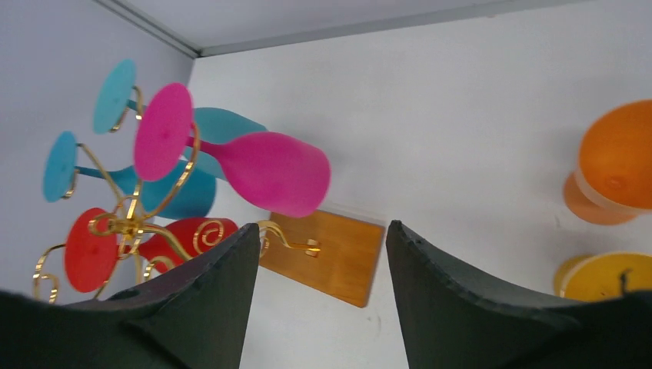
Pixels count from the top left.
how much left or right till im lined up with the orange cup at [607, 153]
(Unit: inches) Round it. Right: 10 inches.
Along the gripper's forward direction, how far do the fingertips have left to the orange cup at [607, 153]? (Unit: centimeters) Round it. 12 centimeters.
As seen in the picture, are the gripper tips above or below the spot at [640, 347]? Above.
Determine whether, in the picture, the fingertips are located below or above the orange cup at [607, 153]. Below.
